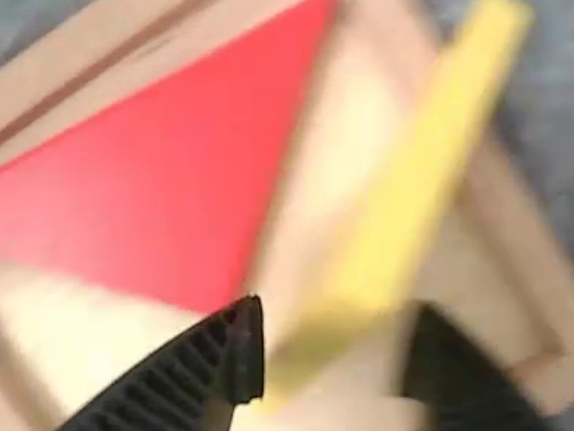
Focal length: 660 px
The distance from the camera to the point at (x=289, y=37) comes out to 128 mm.
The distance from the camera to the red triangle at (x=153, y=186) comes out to 132 mm.
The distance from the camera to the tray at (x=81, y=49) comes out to 135 mm.
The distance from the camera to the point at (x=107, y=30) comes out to 134 mm.
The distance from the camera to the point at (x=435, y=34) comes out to 134 mm.
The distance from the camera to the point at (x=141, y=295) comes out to 135 mm.
